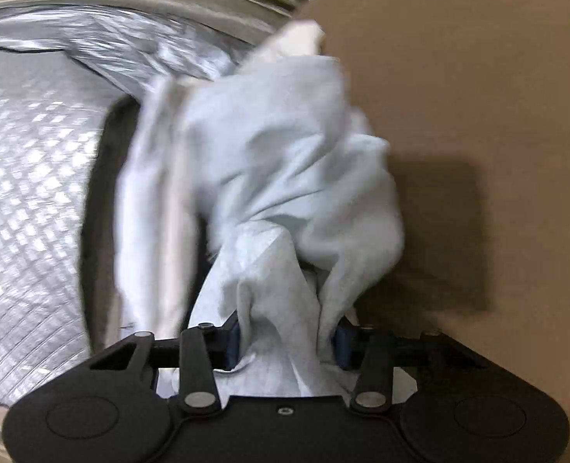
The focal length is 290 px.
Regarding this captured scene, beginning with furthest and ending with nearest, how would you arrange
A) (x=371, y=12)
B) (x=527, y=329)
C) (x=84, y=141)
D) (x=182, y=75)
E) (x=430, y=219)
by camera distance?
1. (x=182, y=75)
2. (x=84, y=141)
3. (x=371, y=12)
4. (x=430, y=219)
5. (x=527, y=329)

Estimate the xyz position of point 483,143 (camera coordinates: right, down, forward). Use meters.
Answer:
(0.117, -0.055, 0.137)

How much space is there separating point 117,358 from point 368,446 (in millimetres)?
77

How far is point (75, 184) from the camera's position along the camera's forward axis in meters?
0.666

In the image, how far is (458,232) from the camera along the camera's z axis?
14.7 cm

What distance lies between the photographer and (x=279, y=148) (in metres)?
0.150

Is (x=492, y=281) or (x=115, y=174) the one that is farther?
(x=115, y=174)

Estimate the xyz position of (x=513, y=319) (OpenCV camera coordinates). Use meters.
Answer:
(0.116, 0.042, 0.108)

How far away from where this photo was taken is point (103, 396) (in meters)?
0.048

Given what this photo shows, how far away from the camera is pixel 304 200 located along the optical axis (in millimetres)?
141

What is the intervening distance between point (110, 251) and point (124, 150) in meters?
0.352

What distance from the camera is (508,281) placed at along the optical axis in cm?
11.5

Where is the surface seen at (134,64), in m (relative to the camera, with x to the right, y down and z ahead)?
(-0.520, -0.598, 0.792)

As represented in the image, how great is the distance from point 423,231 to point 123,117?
939mm

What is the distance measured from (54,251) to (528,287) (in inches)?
40.67

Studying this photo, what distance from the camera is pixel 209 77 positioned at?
0.873m

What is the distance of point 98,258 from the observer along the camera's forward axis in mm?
839

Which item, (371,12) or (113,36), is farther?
(113,36)

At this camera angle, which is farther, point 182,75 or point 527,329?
point 182,75

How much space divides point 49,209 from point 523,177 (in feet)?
3.291

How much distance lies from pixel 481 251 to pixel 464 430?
0.121 m

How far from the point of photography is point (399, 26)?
7.80 inches

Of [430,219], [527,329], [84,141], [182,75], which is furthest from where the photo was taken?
[182,75]
